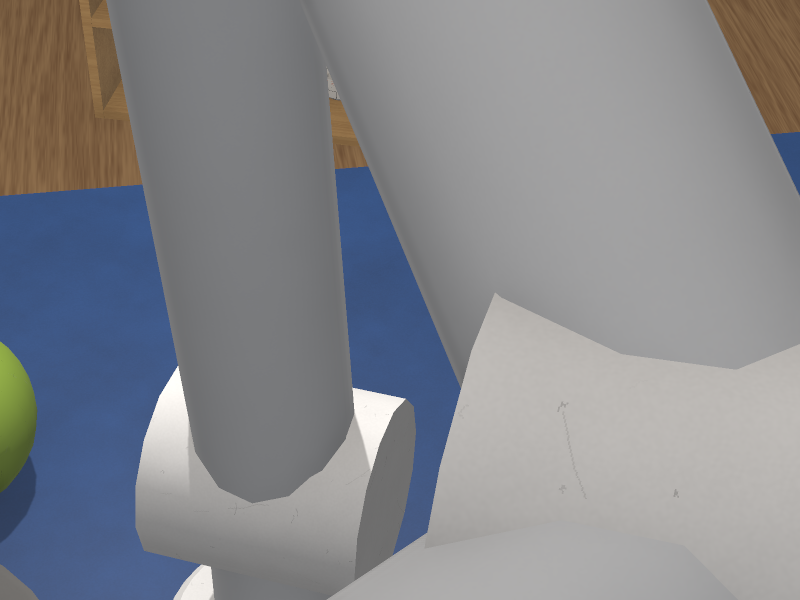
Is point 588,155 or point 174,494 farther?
point 174,494

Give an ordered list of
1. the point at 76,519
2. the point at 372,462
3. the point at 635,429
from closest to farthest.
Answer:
the point at 635,429 < the point at 372,462 < the point at 76,519

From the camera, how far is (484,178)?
0.688 ft

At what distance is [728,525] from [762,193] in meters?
0.046

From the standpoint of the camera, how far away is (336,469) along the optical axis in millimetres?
516

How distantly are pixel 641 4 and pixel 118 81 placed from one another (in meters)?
2.186

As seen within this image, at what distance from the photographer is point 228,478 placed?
1.691ft

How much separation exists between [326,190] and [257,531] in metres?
0.131

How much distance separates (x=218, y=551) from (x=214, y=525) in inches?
0.43

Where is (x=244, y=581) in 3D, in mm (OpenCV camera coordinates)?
(-52, 95, 552)

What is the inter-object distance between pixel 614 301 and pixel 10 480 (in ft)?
1.674

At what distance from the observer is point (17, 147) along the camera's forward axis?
2.243 meters

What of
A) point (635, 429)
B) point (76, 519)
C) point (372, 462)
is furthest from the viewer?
point (76, 519)

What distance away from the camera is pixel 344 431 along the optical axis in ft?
1.695

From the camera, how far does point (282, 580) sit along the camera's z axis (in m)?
0.535

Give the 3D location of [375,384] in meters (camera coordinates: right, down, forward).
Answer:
(-0.011, 0.038, 0.748)

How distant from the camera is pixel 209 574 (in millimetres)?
616

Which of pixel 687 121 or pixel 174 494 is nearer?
pixel 687 121

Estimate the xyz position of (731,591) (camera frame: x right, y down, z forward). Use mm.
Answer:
(38, 33, 187)

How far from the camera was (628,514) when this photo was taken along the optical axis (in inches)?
7.48

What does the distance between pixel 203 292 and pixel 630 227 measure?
263 mm

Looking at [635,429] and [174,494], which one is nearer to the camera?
[635,429]

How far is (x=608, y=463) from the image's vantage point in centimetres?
19.3
